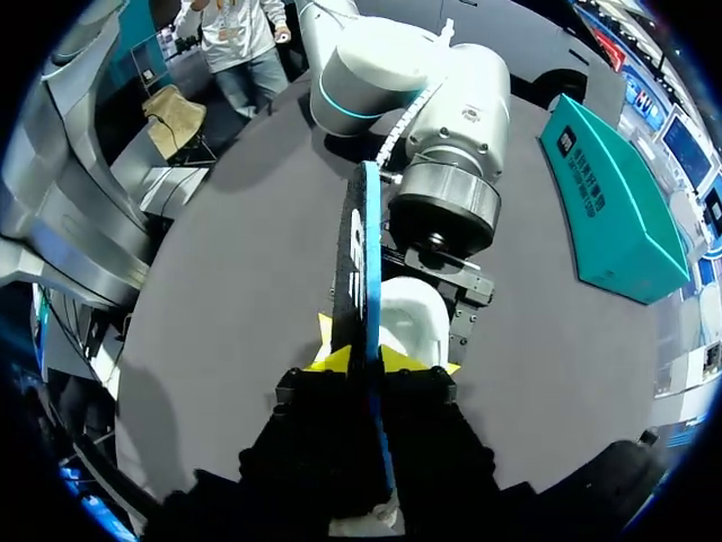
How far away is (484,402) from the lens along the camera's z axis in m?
0.192

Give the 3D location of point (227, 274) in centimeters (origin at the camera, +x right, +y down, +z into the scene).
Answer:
(-16.4, 1.7, 24.9)

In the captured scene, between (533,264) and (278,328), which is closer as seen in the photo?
(278,328)

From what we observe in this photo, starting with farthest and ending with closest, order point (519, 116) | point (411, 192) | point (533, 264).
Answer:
point (519, 116) → point (533, 264) → point (411, 192)

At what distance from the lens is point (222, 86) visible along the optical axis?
2.923 feet

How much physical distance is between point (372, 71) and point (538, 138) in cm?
47.4

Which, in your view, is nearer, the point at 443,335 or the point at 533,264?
the point at 443,335

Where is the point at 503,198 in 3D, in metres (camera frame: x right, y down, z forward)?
(0.205, -0.093, 0.307)

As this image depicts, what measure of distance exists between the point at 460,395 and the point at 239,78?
60.39 inches

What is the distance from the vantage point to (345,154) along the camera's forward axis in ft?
1.099

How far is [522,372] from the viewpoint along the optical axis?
0.203m

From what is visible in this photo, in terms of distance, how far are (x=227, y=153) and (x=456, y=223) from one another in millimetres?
411

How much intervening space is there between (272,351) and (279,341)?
0.013 metres

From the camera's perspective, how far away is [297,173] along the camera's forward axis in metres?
0.317

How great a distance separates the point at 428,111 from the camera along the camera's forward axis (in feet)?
0.581

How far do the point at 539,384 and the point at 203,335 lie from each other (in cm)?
39.0

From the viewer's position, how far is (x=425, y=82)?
0.182m

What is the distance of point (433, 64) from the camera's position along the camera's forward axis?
17.3 cm

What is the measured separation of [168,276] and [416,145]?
34.4 cm

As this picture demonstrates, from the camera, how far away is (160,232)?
1.779 ft

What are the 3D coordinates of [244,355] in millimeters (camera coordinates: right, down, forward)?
(-126, 98, 212)

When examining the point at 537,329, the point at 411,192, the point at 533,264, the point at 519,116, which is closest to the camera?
the point at 411,192

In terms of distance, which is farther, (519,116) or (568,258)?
(519,116)
